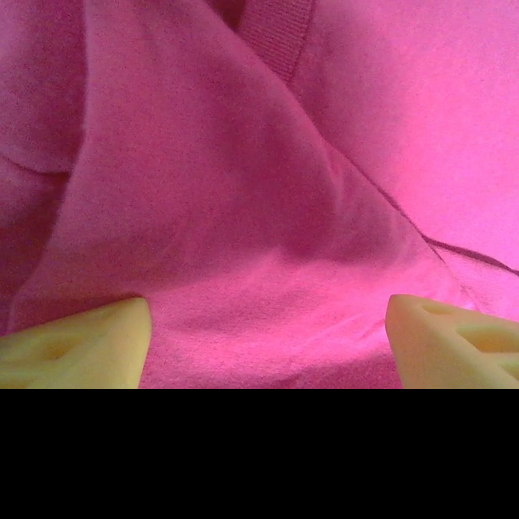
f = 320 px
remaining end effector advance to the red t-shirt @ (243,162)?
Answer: 0.021 m.
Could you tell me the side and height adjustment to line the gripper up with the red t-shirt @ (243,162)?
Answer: 0.008 m to the left, 0.039 m up.
